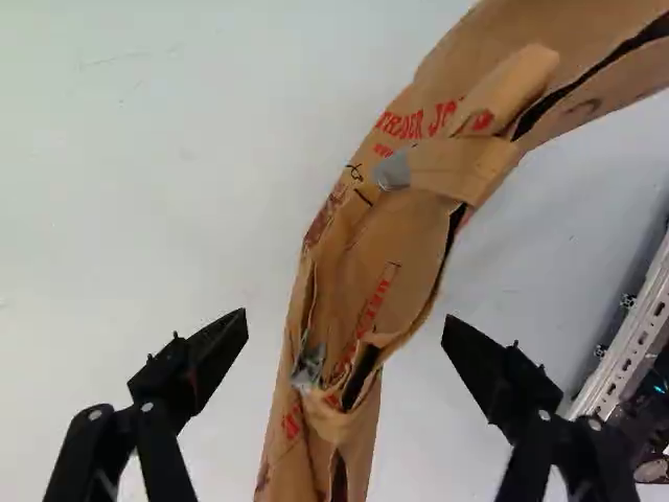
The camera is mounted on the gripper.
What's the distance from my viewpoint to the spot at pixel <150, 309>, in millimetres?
493 mm from the camera.
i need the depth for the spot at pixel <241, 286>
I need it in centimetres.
That's 46.0 cm.
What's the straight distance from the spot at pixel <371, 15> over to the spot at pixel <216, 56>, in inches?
I'd say 8.4 in.
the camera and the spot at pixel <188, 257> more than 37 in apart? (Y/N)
N
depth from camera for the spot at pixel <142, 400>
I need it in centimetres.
Looks like 9.9 cm.
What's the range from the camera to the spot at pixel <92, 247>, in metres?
0.454 m.
